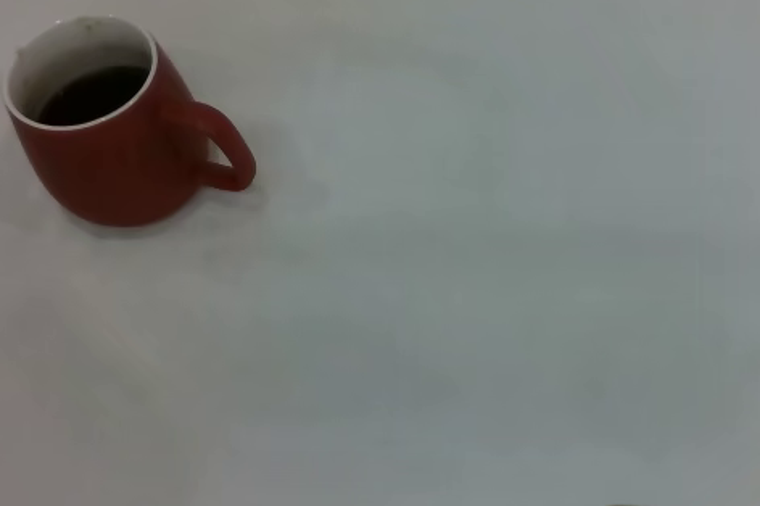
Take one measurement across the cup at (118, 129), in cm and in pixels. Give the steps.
Actual size ~ 9.5 cm
Opposite edges: (43, 185), (183, 81)
Apparent size = sqrt((183 - 43)**2 + (185 - 81)**2) = 174 px
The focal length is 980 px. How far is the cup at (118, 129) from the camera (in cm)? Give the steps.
Depth = focal length * actual size / apparent size = 980 * 9.5 / 174 = 53.5 cm
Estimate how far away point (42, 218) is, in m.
0.574
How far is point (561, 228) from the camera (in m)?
0.566
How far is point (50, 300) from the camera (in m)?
0.547
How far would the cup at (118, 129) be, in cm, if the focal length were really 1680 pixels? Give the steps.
Depth = focal length * actual size / apparent size = 1680 * 9.5 / 174 = 91.7 cm
